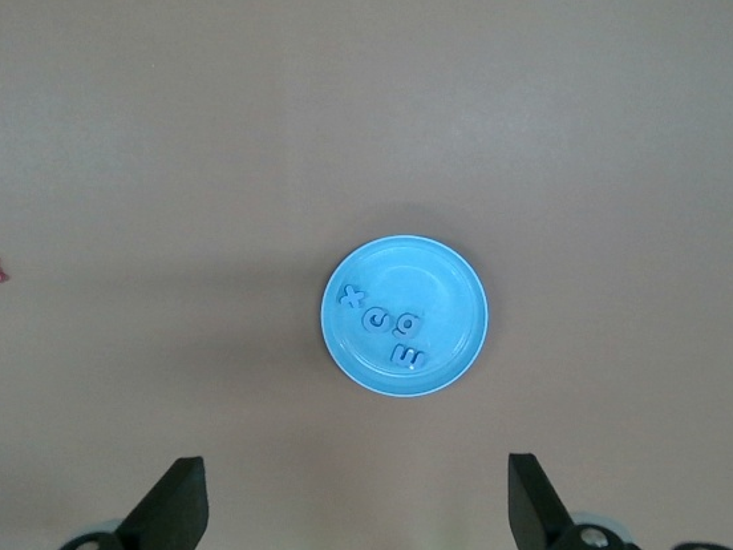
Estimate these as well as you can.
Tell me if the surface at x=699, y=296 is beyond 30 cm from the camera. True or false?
True

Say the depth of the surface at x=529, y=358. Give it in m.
About 0.631 m

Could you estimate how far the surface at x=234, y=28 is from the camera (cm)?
About 58.9 cm

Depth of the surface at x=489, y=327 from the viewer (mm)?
About 628 mm

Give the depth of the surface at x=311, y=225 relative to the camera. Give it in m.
About 0.622 m

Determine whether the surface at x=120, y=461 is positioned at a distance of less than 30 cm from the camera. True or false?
False

